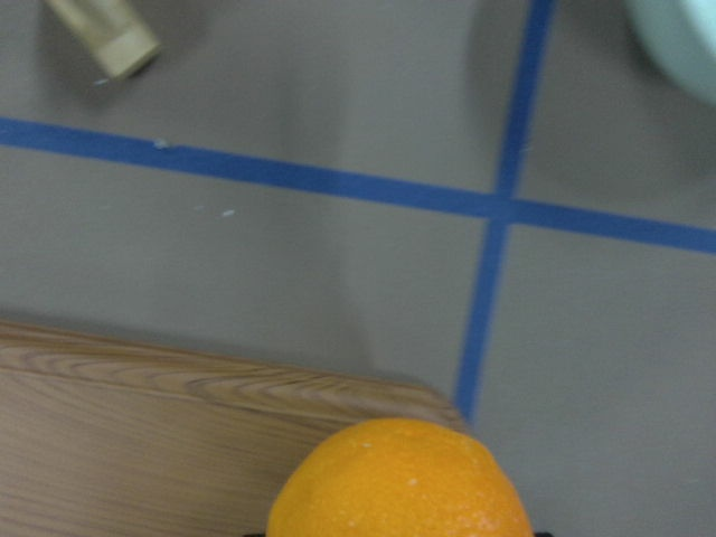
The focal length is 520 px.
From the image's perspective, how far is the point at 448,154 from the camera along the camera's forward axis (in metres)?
0.197

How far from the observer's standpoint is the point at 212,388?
0.183m

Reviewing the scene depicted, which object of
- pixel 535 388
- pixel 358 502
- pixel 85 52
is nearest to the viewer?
pixel 358 502

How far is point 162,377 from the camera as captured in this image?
7.13 inches

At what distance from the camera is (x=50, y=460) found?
18.0 centimetres

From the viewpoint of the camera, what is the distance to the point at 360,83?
19.2 cm

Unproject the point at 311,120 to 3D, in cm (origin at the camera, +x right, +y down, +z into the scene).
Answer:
(-1.7, -5.6, 19.2)

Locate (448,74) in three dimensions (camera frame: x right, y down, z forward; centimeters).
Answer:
(3.4, -7.4, 19.4)

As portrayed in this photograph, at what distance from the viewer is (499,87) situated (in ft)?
0.644

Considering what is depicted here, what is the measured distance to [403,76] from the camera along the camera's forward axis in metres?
0.193

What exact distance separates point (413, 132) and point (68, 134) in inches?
4.90

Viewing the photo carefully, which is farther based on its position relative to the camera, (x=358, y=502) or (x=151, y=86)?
(x=151, y=86)

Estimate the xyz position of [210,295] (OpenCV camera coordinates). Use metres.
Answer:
(-0.055, 0.009, 0.194)

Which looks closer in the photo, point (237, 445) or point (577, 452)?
point (237, 445)

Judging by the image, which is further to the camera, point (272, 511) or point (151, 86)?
point (151, 86)

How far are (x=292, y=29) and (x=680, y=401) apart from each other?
213mm

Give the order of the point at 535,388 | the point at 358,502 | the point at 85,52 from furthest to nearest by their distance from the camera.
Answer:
the point at 535,388 → the point at 85,52 → the point at 358,502

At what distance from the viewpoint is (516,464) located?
0.208 meters

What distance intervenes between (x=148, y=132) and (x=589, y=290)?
0.178 metres

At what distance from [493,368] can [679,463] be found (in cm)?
9.2

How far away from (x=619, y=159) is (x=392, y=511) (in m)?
0.160

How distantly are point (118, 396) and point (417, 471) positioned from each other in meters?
0.111

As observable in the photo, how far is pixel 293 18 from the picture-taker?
0.188 meters
